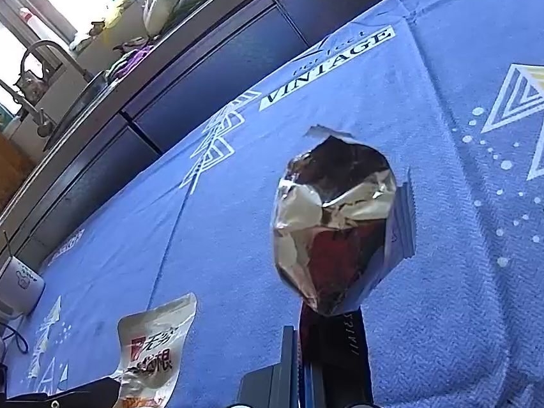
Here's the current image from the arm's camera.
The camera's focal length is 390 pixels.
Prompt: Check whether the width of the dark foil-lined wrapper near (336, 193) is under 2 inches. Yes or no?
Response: yes

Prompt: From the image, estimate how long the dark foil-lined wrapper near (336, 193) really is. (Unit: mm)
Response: approximately 40 millimeters

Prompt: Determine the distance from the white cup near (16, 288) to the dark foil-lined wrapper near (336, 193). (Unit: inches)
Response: approximately 28 inches

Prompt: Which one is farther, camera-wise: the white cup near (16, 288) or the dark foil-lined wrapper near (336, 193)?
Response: the white cup

